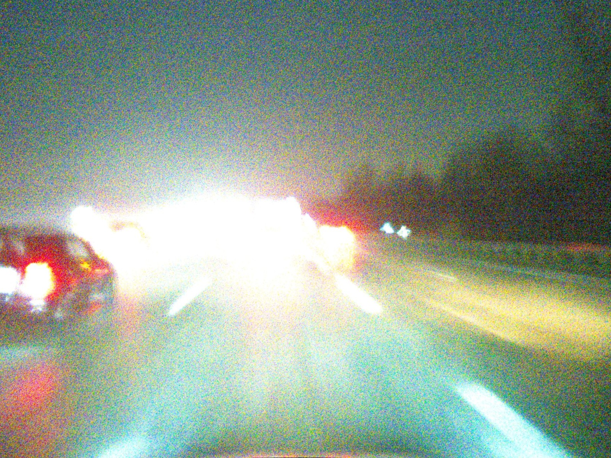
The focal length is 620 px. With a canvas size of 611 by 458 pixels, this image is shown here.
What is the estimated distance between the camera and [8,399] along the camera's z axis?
17.5ft

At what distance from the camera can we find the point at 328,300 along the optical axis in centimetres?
1252

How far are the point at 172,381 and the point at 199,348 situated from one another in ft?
5.20

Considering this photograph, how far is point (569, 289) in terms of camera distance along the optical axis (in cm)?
1584

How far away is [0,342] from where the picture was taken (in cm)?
676

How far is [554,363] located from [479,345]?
3.85ft

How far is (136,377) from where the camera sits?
20.2 ft

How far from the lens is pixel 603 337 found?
29.0 ft

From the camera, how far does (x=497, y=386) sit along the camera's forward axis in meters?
5.95

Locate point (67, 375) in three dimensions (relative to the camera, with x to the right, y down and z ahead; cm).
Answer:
(-242, 142, 624)

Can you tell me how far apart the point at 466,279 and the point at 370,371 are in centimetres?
1215

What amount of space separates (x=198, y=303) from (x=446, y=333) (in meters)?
5.21

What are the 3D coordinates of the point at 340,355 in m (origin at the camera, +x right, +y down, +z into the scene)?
(0.42, 1.44, 7.39)

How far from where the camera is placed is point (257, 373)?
646cm

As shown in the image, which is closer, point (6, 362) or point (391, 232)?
point (6, 362)

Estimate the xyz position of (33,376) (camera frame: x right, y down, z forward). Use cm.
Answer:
(-276, 143, 621)

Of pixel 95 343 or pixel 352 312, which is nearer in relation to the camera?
pixel 95 343

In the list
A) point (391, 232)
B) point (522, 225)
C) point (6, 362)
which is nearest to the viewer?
point (6, 362)

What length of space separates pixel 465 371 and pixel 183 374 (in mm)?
2977

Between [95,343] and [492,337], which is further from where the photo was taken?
[492,337]

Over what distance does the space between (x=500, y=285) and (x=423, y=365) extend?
1021cm

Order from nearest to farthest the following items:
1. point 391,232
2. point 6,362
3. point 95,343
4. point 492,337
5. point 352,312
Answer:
point 6,362
point 95,343
point 492,337
point 352,312
point 391,232

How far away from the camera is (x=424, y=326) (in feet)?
32.0
